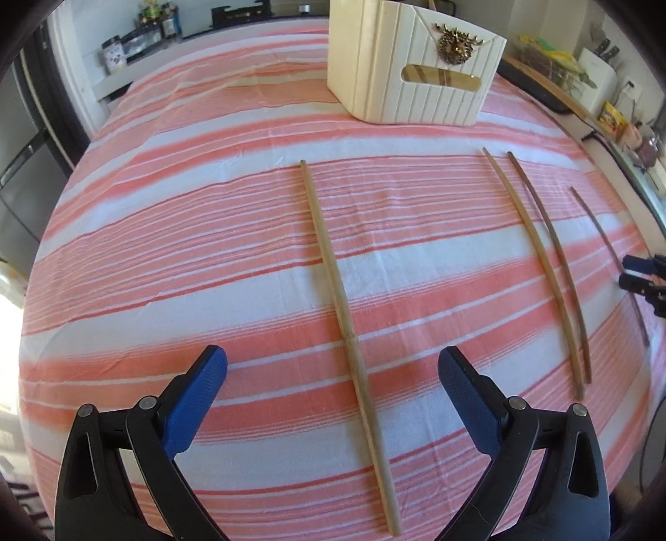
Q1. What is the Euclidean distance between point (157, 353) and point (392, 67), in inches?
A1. roughly 10 inches

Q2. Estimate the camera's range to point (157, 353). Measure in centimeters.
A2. roughly 11 centimeters

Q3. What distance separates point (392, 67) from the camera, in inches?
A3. roughly 6 inches

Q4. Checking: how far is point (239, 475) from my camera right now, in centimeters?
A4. roughly 9 centimeters

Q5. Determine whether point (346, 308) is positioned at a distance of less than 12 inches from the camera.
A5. yep

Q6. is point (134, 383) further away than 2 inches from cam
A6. yep

